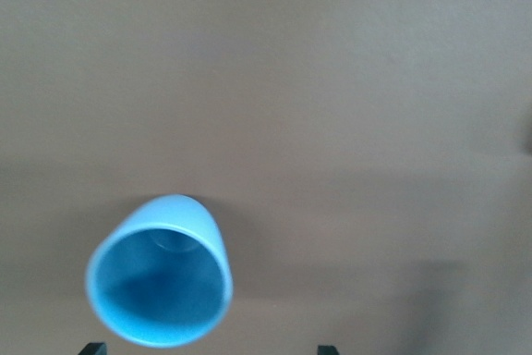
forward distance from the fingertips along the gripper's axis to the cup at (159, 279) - 4.1 in.
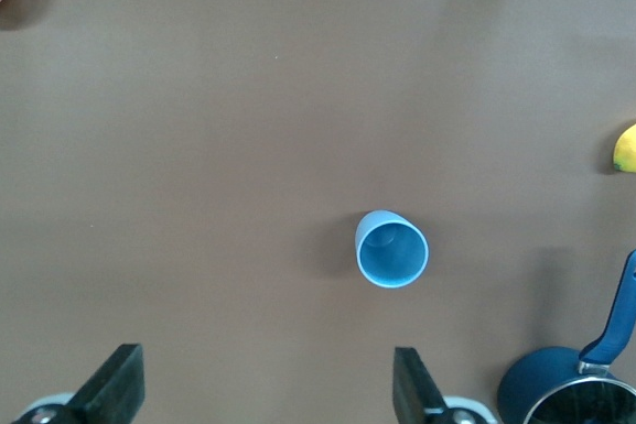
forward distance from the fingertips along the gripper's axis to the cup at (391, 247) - 15.4 in.
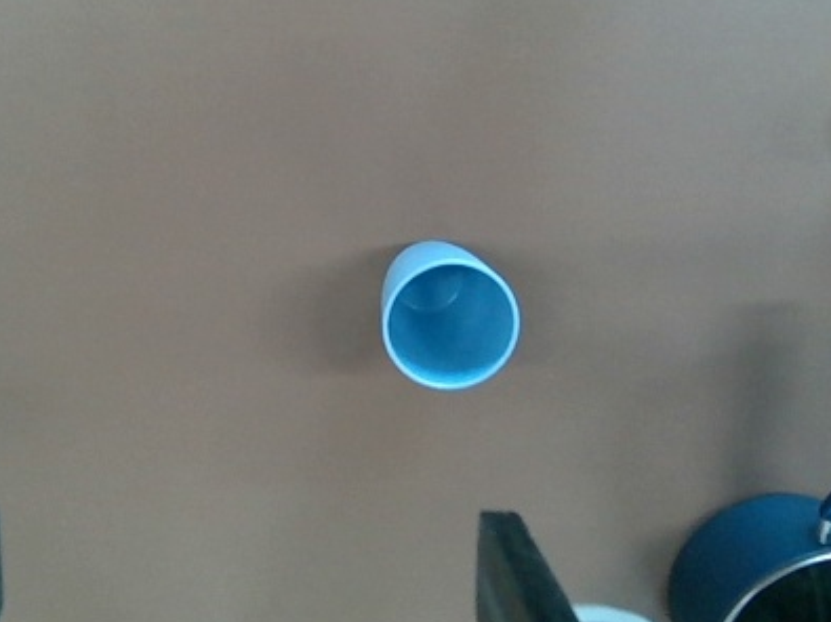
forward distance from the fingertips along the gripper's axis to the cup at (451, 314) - 15.5 in.
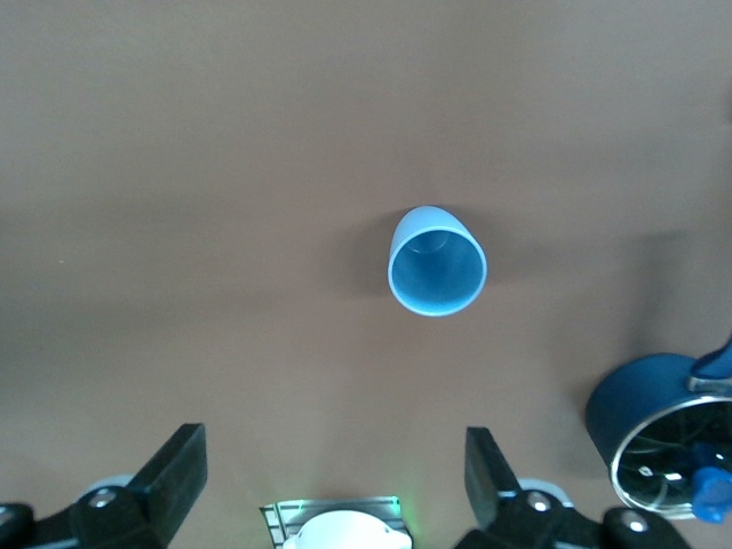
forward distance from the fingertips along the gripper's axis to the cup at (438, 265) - 10.7 in.
